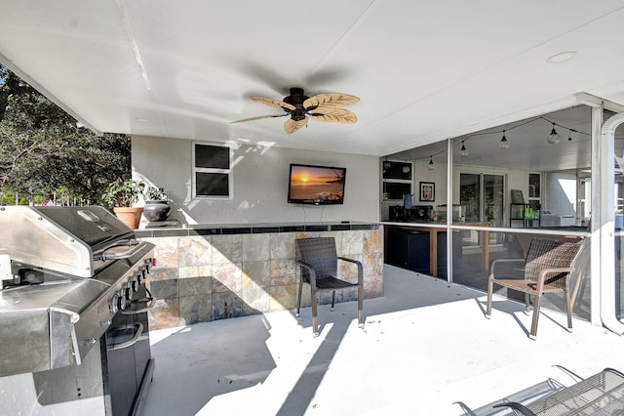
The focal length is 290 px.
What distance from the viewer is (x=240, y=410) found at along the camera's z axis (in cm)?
173

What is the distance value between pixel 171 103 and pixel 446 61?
2.66 metres

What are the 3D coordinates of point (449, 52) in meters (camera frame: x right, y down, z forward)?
(1.00, -1.13, 2.09)

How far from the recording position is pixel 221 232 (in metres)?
3.06

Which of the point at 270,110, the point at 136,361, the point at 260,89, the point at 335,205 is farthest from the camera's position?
the point at 335,205

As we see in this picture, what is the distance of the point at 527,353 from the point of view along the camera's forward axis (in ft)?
7.79

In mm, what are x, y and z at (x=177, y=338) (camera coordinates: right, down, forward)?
(-1241, 1205, 2674)

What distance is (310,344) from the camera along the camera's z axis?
2559mm

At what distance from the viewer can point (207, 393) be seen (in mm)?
1895

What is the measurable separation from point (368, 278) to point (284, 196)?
228 centimetres

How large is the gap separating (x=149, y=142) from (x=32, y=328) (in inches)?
166

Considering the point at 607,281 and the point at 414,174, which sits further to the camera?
the point at 414,174

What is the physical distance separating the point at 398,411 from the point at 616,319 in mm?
2804

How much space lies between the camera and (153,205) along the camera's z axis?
3.68 m

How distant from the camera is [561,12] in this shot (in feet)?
5.47

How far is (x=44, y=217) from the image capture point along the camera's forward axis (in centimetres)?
117

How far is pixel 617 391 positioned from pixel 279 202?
4.55 meters

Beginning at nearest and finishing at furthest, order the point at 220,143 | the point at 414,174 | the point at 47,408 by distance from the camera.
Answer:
the point at 47,408 → the point at 220,143 → the point at 414,174

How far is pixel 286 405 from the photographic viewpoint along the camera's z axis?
178 cm

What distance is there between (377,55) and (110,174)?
9230 millimetres

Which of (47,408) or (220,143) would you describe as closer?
(47,408)

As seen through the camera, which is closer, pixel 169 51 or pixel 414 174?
pixel 169 51

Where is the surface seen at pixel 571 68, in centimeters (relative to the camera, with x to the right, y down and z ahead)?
(212, -113, 236)
